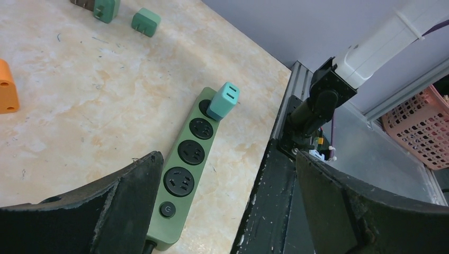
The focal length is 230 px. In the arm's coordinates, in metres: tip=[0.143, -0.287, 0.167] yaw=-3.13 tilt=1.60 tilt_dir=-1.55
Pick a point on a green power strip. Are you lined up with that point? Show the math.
Green power strip: at (184, 163)
Going straight down, the gripper lands at: (172, 220)
Error right in the image ≈ 0.004 m
Error up in the image ≈ 0.069 m
Image right, in the arm's axes = (cos(yaw), sin(yaw)) = (cos(-3.13), sin(-3.13)) = (-1.000, -0.012)
Image up, in the arm's axes = (-sin(yaw), cos(yaw)) = (0.012, -1.000)
Move = error right * image right + error up * image up = 0.004 * (-1.000, -0.012) + 0.069 * (0.012, -1.000) = (-0.003, -0.069) m
Target = tip + move = (0.143, -0.287) + (-0.003, -0.069) = (0.140, -0.356) m
Length of the move = sqrt((-0.003)^2 + (-0.069)^2) = 0.069 m
Lined up (within 0.02 m)? 0.069 >= 0.02, so no
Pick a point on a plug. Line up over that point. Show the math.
Plug: at (145, 22)
Going straight down, the gripper lands at: (172, 220)
Error right in the image ≈ -0.109 m
Error up in the image ≈ 0.332 m
Image right, in the arm's axes = (cos(yaw), sin(yaw)) = (cos(-3.13), sin(-3.13)) = (-1.000, -0.012)
Image up, in the arm's axes = (-sin(yaw), cos(yaw)) = (0.012, -1.000)
Move = error right * image right + error up * image up = -0.109 * (-1.000, -0.012) + 0.332 * (0.012, -1.000) = (0.113, -0.331) m
Target = tip + move = (0.143, -0.287) + (0.113, -0.331) = (0.256, -0.618) m
Length of the move = sqrt(0.113^2 + (-0.331)^2) = 0.350 m
Lined up already (within 0.02 m)? 0.350 >= 0.02, so no
